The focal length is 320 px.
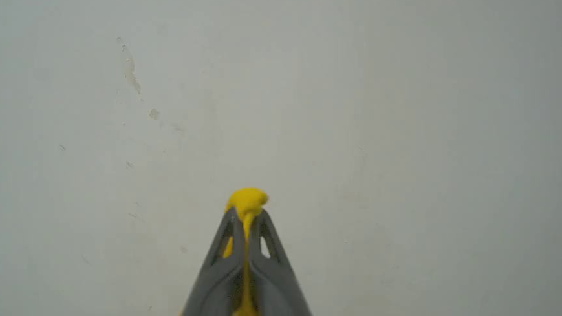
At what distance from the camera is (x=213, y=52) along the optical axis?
47.2 centimetres

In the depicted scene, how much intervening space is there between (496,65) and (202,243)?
51.4 cm

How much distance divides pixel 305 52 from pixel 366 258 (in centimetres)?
33.7

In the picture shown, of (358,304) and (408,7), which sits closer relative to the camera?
(408,7)

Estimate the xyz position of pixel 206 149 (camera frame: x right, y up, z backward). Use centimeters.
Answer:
(-11.9, 1.4, -50.0)

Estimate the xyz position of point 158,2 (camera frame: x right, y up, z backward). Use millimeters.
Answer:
(-179, 227, -459)

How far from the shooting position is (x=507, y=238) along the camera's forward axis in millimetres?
520

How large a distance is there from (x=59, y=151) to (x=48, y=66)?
0.455ft

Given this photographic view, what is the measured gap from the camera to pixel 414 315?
0.55 metres

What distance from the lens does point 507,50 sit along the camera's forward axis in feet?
1.53

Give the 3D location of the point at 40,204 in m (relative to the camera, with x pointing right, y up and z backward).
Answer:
(-0.433, -0.083, -0.530)

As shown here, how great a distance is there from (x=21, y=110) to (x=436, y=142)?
2.173ft

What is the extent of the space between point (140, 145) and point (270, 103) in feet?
0.72

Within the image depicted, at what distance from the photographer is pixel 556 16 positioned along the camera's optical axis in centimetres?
46.0

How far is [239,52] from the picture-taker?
0.47 metres

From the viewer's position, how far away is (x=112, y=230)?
1.754 ft

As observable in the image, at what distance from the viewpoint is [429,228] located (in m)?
0.52

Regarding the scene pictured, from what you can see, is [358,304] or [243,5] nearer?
[243,5]

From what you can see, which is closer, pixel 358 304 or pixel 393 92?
pixel 393 92

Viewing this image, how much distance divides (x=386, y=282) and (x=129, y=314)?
474mm

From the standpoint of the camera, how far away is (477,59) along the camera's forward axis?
470 mm
